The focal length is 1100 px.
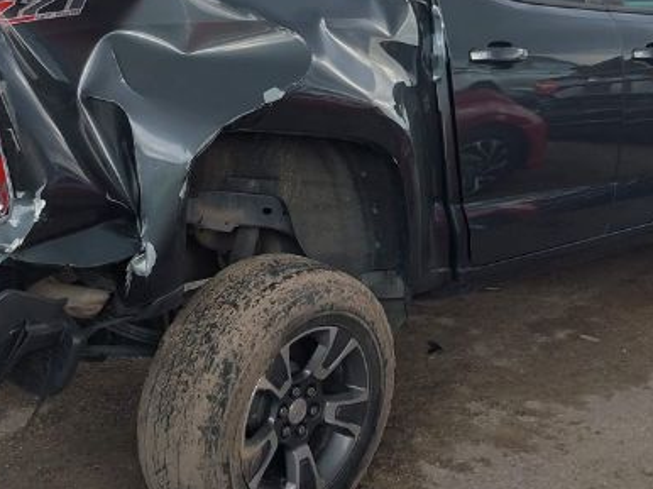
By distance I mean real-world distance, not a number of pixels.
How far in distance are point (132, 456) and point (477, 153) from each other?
4.82ft

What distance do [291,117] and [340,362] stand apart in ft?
2.38

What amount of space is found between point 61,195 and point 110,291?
32 cm

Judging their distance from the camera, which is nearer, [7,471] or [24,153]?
[24,153]

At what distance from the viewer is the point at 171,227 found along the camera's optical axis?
2735 mm

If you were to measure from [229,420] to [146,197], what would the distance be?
60cm

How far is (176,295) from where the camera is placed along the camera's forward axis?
2875 mm

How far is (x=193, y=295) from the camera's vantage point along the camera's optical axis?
9.98 feet

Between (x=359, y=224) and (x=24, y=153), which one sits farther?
(x=359, y=224)

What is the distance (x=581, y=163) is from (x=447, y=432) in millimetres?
1033

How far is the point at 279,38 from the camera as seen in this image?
2964mm

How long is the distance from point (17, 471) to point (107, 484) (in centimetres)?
32

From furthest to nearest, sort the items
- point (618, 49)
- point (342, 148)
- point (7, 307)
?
point (618, 49) → point (342, 148) → point (7, 307)

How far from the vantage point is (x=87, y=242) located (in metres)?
2.64

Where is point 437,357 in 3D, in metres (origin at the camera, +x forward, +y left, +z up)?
(4.39, -0.43, -0.44)

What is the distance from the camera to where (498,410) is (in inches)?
155

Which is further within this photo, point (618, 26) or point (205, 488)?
point (618, 26)

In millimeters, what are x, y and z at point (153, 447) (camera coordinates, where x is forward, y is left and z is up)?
(2842, 444, -516)

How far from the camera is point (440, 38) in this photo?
11.1ft

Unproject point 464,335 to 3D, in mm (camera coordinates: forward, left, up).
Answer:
(4632, -571, -376)

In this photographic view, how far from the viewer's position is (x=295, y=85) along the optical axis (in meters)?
2.94

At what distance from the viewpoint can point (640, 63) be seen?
158 inches

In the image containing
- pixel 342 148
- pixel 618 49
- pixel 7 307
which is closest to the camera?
pixel 7 307
